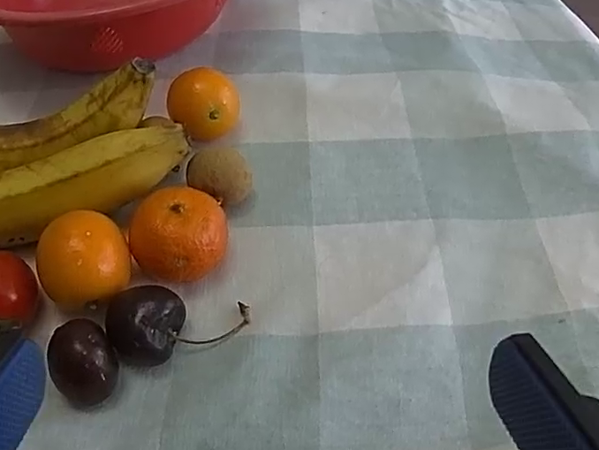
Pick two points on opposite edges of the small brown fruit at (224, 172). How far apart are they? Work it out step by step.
True size ≈ 3.1 cm
Edges: (191, 153), (253, 190)
Apparent size = √((253 − 191)² + (190 − 153)²) = 72 px
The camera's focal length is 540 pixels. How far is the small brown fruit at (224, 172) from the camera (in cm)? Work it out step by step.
Depth = focal length × true size / apparent size = 540 × 3.1 / 72 = 23.2 cm
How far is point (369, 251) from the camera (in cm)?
22.3
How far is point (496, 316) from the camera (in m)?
0.197
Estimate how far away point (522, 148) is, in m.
0.261
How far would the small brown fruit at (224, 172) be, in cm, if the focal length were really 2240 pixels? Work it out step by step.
Depth = focal length × true size / apparent size = 2240 × 3.1 / 72 = 96.4 cm
